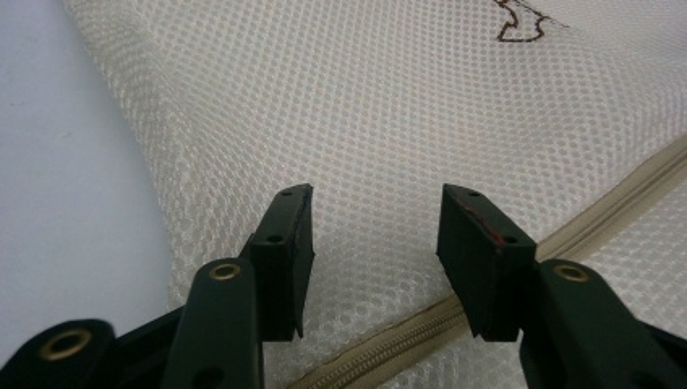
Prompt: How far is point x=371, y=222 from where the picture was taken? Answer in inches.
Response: ~4.7 inches.

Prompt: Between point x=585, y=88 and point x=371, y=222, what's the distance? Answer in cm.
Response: ~12.6 centimeters.

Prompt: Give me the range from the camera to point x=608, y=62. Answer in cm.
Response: ~17.2 centimeters.

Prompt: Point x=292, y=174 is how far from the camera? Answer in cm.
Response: ~13.3 centimeters.

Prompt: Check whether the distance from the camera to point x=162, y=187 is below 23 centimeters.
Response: Yes.

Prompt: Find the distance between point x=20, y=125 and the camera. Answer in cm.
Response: ~14.3 centimeters.

